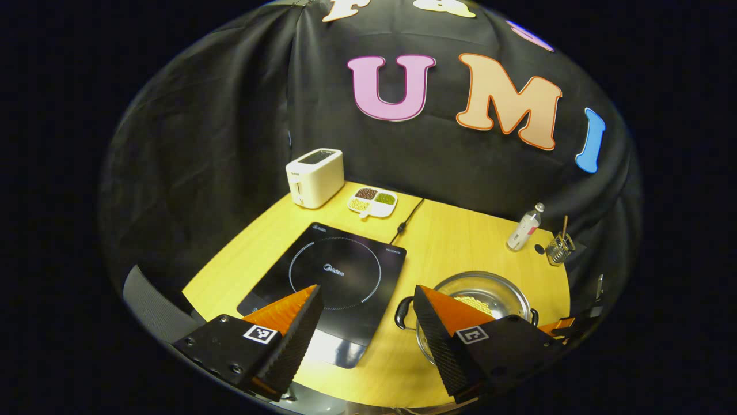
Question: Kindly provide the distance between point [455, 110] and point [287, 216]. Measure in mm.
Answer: 675 millimetres.

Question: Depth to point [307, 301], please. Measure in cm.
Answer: 11.3 centimetres.

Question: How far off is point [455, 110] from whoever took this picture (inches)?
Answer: 17.7 inches.

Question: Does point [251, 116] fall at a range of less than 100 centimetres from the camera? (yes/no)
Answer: Yes.

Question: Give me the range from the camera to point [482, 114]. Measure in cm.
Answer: 42.0 centimetres.

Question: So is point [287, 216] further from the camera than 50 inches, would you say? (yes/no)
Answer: No.

